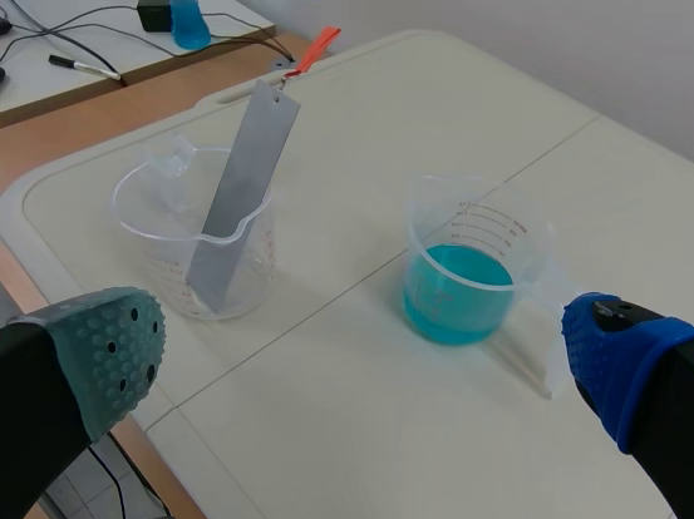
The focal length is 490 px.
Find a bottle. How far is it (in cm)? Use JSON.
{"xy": [191, 31], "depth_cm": 93.4}
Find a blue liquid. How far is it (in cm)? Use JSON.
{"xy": [453, 312], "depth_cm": 30.9}
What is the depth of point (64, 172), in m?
0.408
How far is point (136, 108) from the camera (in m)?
0.826
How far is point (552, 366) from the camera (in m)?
0.336
